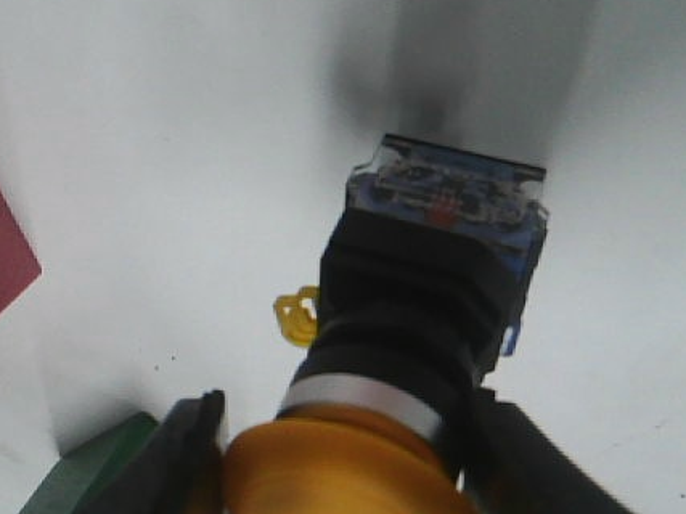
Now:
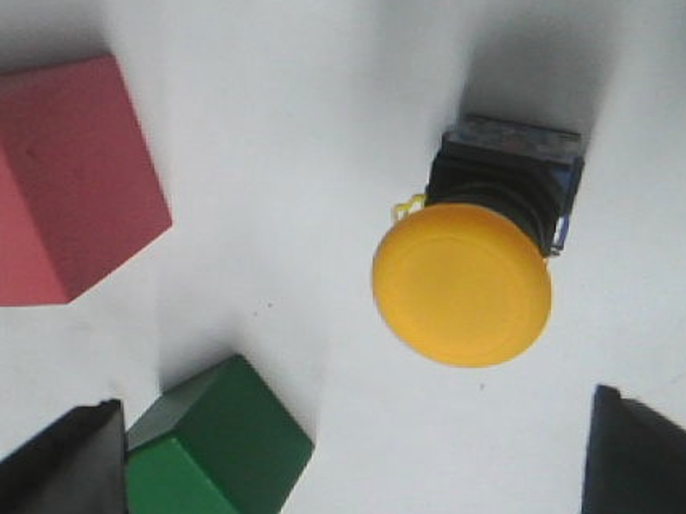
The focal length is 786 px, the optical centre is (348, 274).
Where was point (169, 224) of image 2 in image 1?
[37, 272]
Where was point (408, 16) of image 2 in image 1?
[301, 10]
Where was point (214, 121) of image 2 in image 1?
[74, 148]
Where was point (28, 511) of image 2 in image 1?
on the gripper
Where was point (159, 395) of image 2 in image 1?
[58, 460]
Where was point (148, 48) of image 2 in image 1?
out of view
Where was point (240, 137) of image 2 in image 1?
[109, 166]
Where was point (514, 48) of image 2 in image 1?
[441, 46]
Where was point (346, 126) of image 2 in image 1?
[238, 148]
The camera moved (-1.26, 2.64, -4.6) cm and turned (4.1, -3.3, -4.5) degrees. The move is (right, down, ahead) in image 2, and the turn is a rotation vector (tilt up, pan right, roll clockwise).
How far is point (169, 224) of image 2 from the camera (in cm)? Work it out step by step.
In image 1: (37, 272)
Lens distortion: small
Corrected for the turn = (37, 272) rotated by (-4.1, 3.3, 4.5) degrees = (87, 306)
Disparity in x = 87 − 169 = -82 px
Pixels from centre = 87 − 348 = -261 px
Depth = (focal length × move right − pixels from centre × move ahead) / disparity = (786 × (-1.26) − (-261) × (-4.6)) / (-82) = (-990.36 − 1200.6) / (-82) = -2190.96 / (-82) = 26.7 cm
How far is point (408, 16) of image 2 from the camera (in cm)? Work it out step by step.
In image 1: (301, 10)
Lens distortion: small
Corrected for the turn = (301, 10) rotated by (-4.1, 3.3, 4.5) degrees = (365, 70)
Disparity in y = 70 − 16 = 54 px
Pixels from centre = 70 − 274 = -204 px
Depth = (focal length × move down − pixels from centre × move ahead) / disparity = (786 × 2.64 − (-204) × (-4.6)) / 54 = (2075.04 − 938.4) / 54 = 1136.64 / 54 = 21.0 cm
